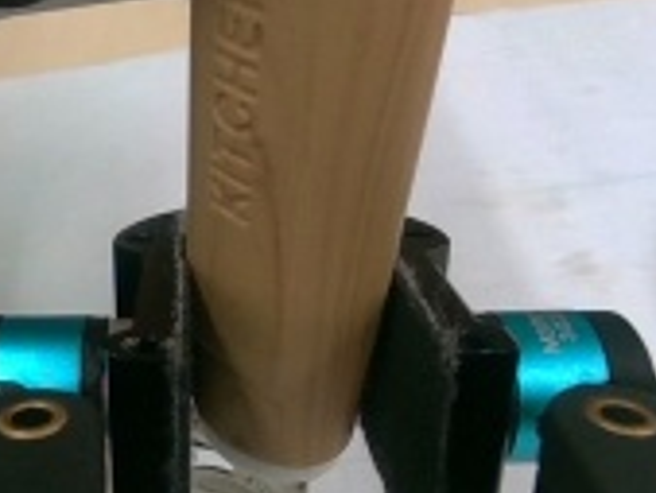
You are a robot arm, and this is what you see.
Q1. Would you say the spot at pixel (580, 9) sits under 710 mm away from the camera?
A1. yes

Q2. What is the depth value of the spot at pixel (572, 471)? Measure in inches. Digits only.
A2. 2.4

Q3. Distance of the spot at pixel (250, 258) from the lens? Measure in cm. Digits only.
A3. 8.4

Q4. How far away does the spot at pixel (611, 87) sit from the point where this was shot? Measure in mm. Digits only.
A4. 393

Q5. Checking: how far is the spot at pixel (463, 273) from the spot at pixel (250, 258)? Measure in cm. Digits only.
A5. 23.5

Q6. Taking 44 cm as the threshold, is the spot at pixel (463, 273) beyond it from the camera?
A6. no

